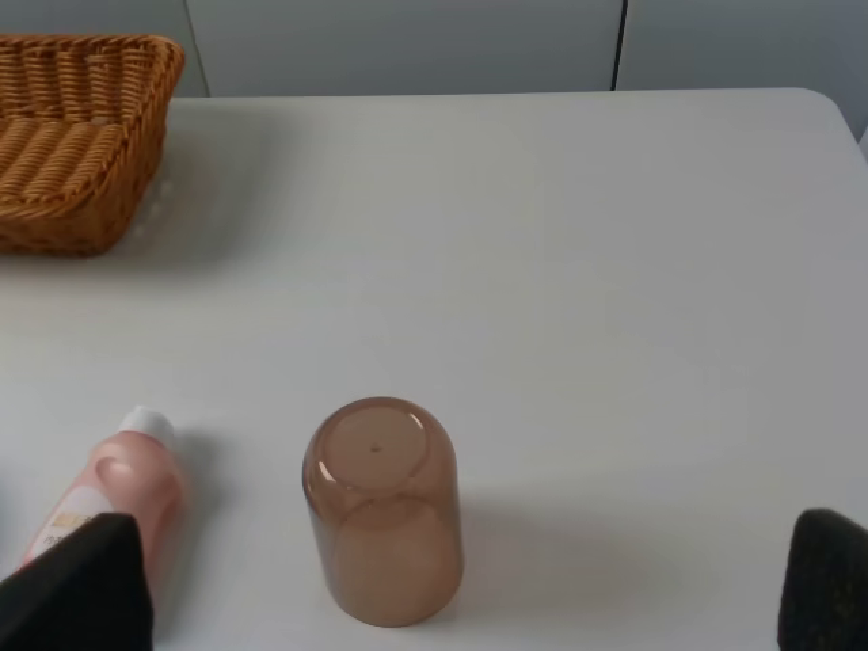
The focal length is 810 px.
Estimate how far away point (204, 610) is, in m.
0.376
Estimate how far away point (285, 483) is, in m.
0.420
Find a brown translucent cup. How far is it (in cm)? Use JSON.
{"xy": [383, 509], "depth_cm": 30.9}
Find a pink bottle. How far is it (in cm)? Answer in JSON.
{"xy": [110, 495], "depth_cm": 37.6}
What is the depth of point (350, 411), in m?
0.331
